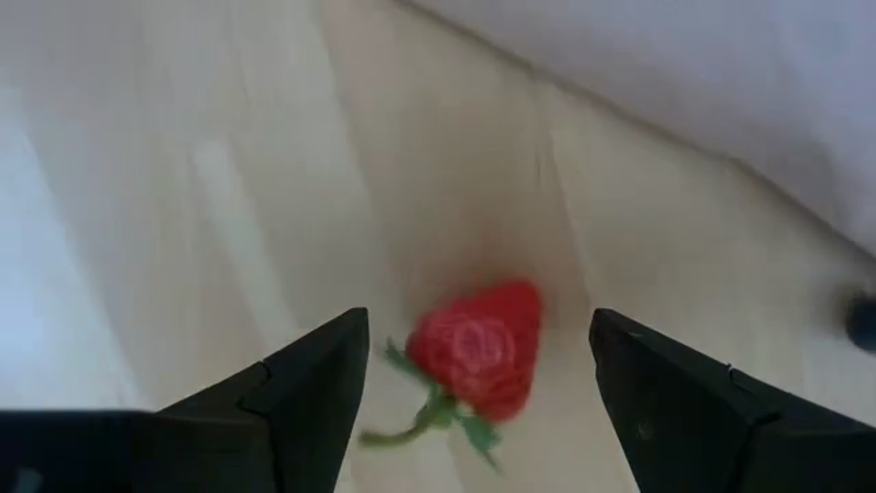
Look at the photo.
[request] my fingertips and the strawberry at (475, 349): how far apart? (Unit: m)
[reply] 0.008 m
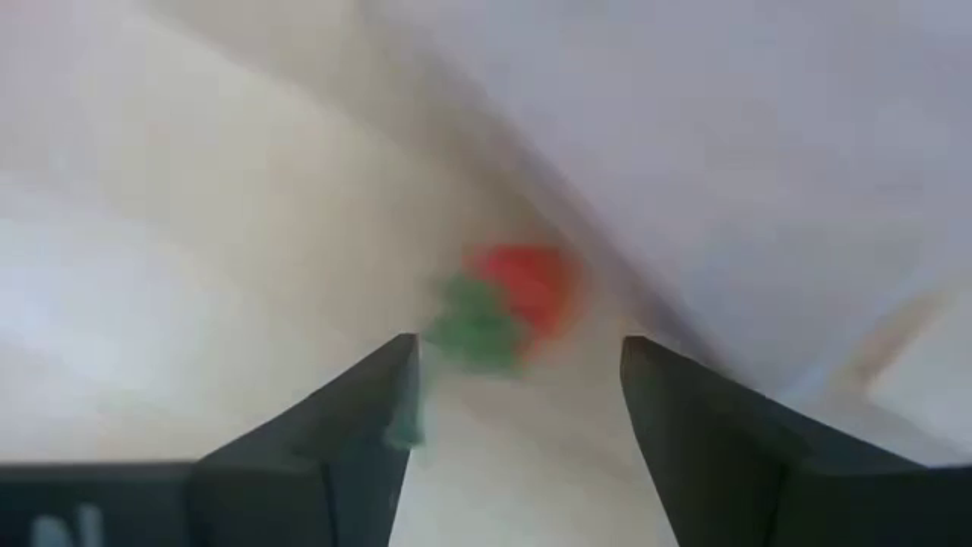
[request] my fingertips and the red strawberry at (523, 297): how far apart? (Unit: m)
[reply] 0.014 m
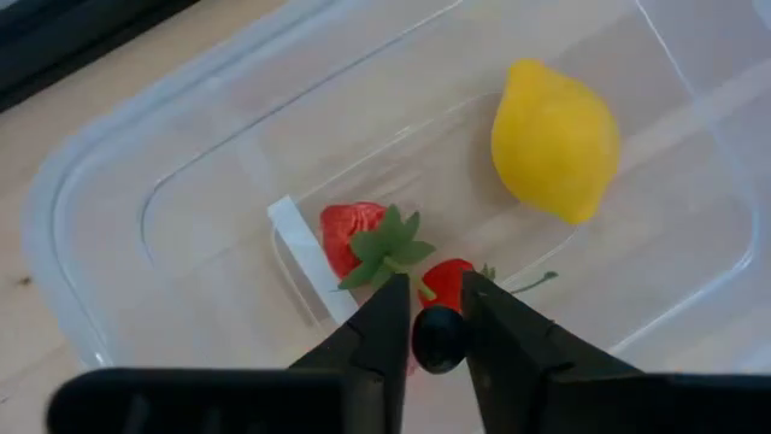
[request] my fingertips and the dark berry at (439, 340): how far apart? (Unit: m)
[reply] 0.023 m
